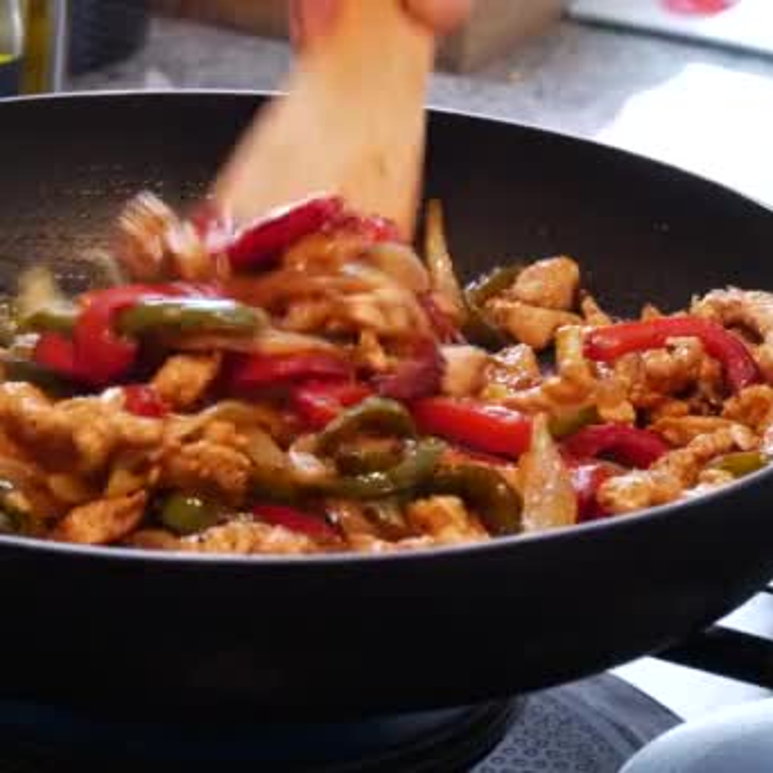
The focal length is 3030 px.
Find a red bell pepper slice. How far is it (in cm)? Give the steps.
Location: (670, 331)
Edges: (591, 331), (751, 355)
Size in pixels = sqrt((751 - 591)^2 + (355 - 331)^2) = 162 px
True size ≈ 4.0 cm
Distance from the camera = focal length * true size / size in pixels = 3030 * 4.0 / 162 = 74.8 cm
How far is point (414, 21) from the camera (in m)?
0.767
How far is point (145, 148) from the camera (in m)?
0.815
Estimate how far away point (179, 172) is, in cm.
81.8
